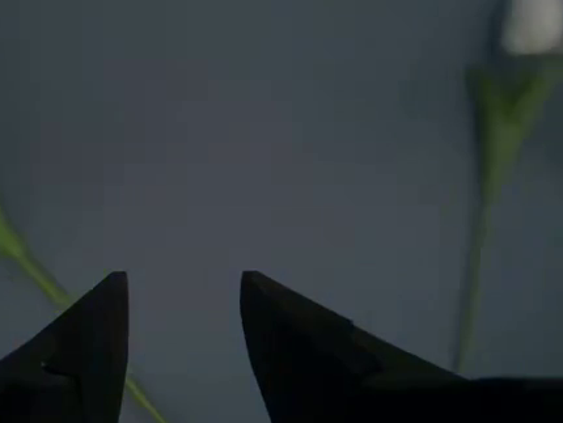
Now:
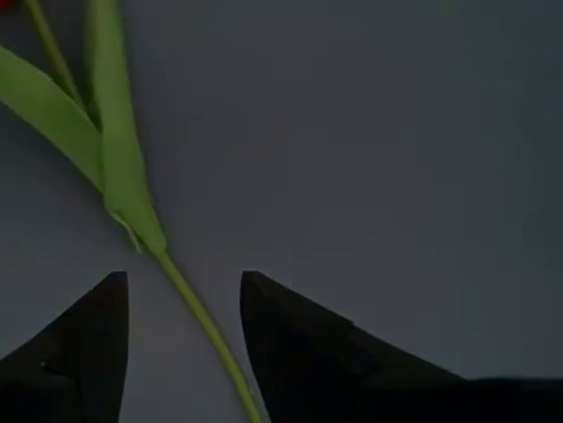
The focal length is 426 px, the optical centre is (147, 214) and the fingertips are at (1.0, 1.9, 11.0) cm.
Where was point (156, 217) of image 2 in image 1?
[13, 231]
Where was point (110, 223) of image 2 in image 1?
out of view
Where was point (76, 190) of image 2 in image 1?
out of view
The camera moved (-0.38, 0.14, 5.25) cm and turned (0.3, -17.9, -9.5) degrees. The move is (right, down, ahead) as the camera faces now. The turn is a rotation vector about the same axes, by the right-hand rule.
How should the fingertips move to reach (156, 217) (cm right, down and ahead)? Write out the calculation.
Match in image 1: (13, 231)
Lens distortion: small
Without the rotation = (13, 231) rotated by (-0.3, 17.9, 9.5) degrees = (149, 222)
Disparity in x = 149 - 156 = -7 px, too small to triangulate
Depth by eye: about 16.0 cm
Right of the camera = (x - centre x) * depth / focal length = (156 - 147) * 16.0 / 426 = 0.3 cm
Down from the camera = (y - centre y) * depth / focal length = (217 - 214) * 16.0 / 426 = 0.1 cm
Offset = (right, down, depth) - fingertips = (0.3, 0.1, 16.0) - (1.0, 1.9, 11.0) = (-0.7, -1.8, 5.0) cm
If I closed now, would that point be between the fingertips? no
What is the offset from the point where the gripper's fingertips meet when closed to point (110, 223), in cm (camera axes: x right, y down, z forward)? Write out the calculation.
Match in image 1: out of view, so can't triangulate
Depth by eye: about 16.2 cm
Right of the camera = (x - centre x) * depth / focal length = (110 - 147) * 16.2 / 426 = -1.4 cm
Down from the camera = (y - centre y) * depth / focal length = (223 - 214) * 16.2 / 426 = 0.3 cm
Offset = (right, down, depth) - fingertips = (-1.4, 0.3, 16.2) - (1.0, 1.9, 11.0) = (-2.4, -1.6, 5.2) cm
If I closed now, would that point be between the fingertips? no
